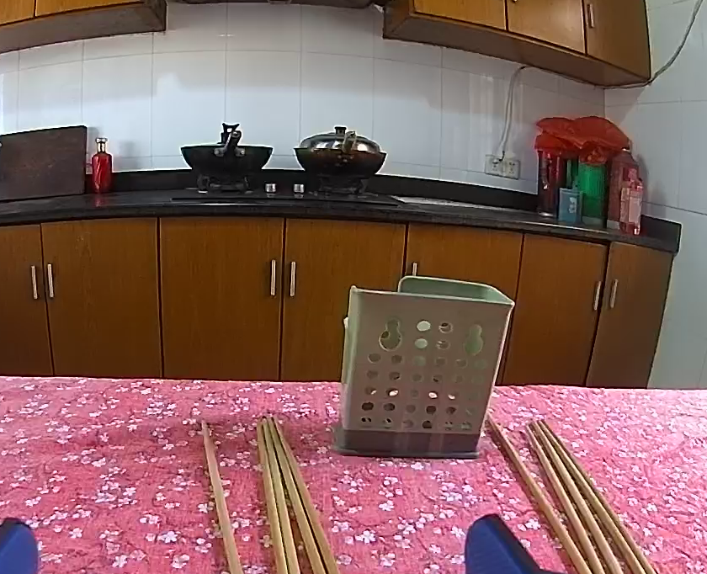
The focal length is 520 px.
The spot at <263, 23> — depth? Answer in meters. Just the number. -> 1.88
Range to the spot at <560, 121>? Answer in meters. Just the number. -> 2.09
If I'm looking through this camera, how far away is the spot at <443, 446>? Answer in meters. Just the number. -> 0.42
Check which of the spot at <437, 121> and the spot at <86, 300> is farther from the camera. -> spot at <437, 121>
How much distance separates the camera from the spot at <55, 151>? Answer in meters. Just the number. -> 1.76
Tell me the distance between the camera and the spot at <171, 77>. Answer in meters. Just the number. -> 1.85
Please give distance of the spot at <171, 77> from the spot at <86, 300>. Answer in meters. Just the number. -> 0.99
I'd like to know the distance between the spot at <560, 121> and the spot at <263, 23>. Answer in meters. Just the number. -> 1.30
